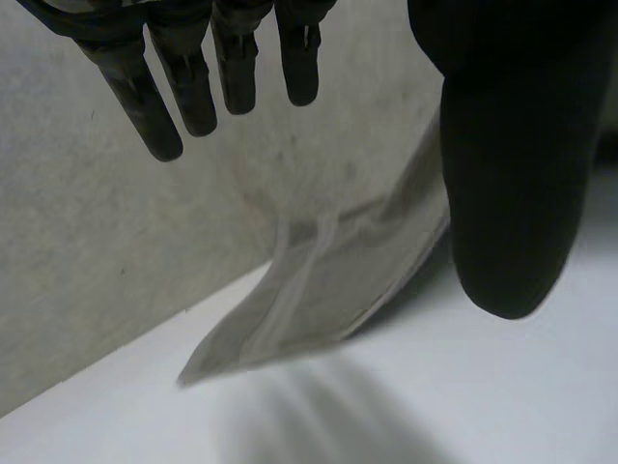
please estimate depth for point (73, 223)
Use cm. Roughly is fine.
Its depth is about 54 centimetres.
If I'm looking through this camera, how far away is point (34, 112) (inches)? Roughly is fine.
Close to 20 inches.
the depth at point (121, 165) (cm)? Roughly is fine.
Its depth is about 56 centimetres.
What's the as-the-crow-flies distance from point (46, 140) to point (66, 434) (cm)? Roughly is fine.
They're about 38 centimetres apart.
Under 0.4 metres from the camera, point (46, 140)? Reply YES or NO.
NO
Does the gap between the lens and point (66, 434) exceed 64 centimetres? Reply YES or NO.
NO
